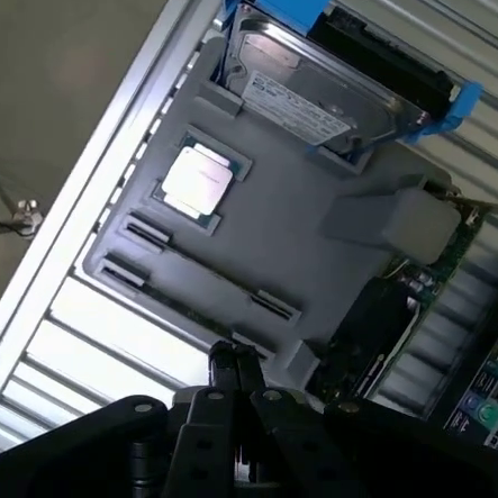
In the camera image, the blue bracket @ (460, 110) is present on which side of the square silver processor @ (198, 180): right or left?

right

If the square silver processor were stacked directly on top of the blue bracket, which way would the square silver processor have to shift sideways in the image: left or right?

right

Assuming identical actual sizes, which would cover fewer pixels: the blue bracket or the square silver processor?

the square silver processor

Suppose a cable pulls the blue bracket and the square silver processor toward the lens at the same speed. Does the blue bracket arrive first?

yes

